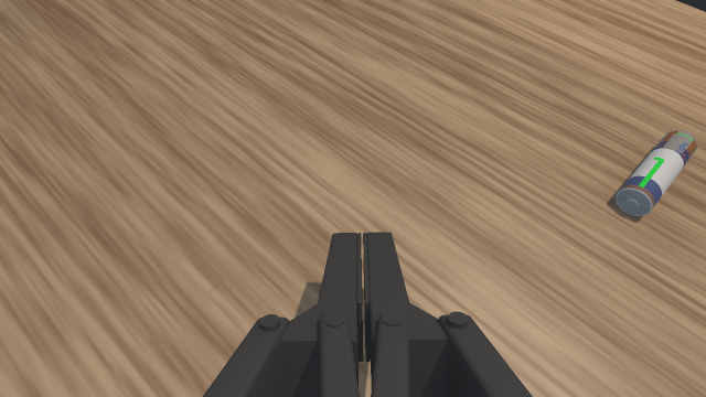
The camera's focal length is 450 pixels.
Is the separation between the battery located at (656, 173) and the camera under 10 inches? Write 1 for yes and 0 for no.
1

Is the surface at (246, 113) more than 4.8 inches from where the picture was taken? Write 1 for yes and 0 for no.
1

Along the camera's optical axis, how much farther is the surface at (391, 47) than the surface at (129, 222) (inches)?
3

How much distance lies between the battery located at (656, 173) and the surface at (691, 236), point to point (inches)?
1

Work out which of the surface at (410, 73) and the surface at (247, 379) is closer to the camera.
surface at (247, 379)

